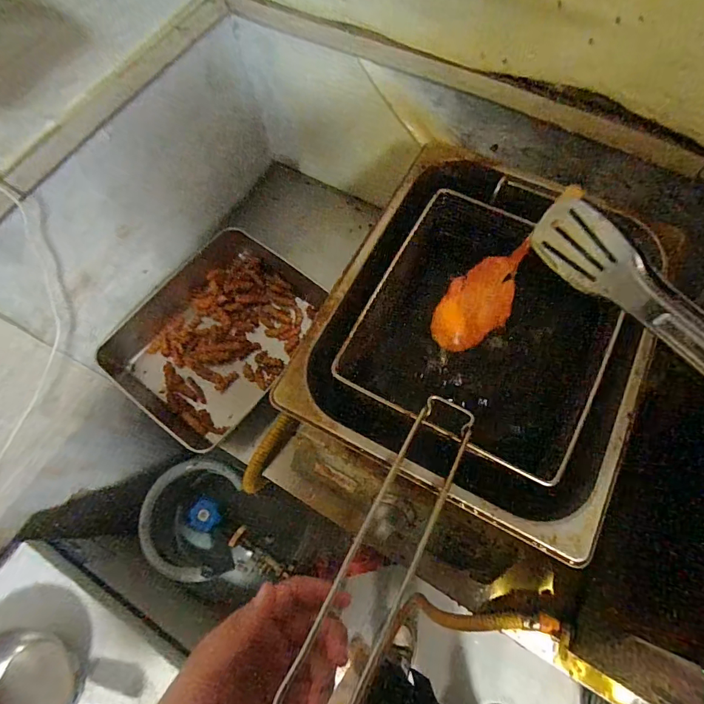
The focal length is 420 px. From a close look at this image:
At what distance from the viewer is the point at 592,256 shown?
25.0cm

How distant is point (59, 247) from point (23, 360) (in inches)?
6.21

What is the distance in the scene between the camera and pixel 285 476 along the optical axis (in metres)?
0.614

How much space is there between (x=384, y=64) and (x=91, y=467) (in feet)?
2.657

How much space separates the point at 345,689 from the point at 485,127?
133.8 centimetres

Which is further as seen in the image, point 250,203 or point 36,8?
point 250,203

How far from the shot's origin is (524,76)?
0.438 meters

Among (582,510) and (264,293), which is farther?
(264,293)

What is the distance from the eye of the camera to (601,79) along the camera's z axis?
41.1cm

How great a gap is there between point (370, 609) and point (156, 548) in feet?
2.377

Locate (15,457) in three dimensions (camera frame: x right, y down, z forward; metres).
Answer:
(-0.488, 0.153, 0.614)

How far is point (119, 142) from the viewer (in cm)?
54.7

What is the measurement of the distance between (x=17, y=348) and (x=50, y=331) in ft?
0.135

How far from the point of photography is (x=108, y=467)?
0.815m

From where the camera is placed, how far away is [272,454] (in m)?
0.616

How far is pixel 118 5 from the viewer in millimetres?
480

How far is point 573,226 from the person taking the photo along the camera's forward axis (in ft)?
0.829

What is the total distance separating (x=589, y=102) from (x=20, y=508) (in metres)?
0.947

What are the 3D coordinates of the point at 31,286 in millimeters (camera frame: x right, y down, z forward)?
(-391, -79, 516)

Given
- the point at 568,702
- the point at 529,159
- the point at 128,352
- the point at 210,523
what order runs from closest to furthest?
the point at 529,159, the point at 128,352, the point at 210,523, the point at 568,702

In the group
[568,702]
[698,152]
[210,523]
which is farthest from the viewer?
[568,702]

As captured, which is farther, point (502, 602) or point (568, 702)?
point (568, 702)

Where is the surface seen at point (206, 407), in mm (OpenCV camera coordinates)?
(-222, 84, 645)
